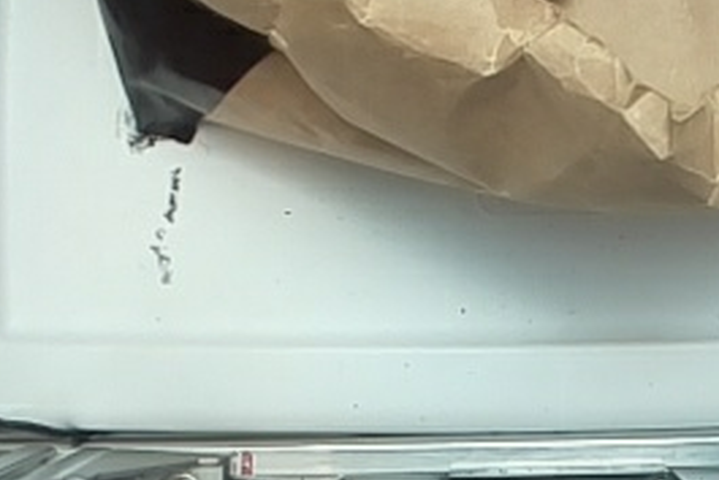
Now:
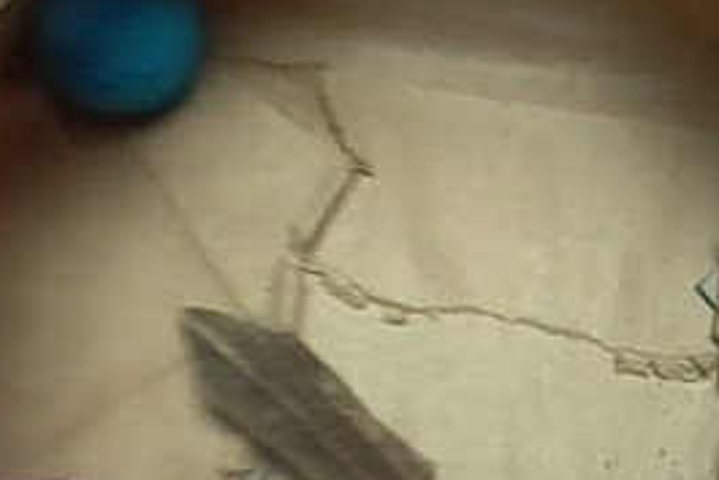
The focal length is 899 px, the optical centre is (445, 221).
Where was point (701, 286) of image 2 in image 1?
out of view
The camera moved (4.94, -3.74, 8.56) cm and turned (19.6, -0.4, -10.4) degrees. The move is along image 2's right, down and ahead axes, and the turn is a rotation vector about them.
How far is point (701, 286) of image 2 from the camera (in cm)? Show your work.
Match in image 1: out of view, so can't triangulate
Depth ≈ 22.7 cm
